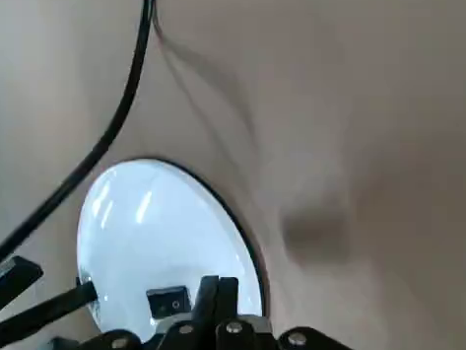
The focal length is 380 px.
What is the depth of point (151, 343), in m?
0.110
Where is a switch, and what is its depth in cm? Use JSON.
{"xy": [169, 300], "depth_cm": 18.6}
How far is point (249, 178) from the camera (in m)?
0.181
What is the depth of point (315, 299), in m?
0.172
